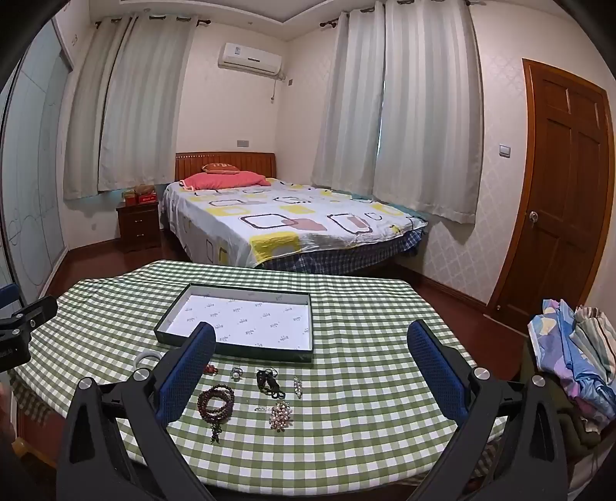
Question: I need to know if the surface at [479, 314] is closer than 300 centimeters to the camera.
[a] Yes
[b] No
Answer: a

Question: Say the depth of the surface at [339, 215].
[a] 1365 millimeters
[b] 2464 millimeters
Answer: a

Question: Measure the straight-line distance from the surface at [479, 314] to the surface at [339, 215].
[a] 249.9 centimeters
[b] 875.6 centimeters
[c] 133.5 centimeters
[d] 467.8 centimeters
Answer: c

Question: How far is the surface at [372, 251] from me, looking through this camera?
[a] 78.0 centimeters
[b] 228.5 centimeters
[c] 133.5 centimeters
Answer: c

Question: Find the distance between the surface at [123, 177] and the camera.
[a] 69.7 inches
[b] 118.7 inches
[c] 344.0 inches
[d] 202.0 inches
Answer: a

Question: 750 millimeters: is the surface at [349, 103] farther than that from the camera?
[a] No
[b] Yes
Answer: b

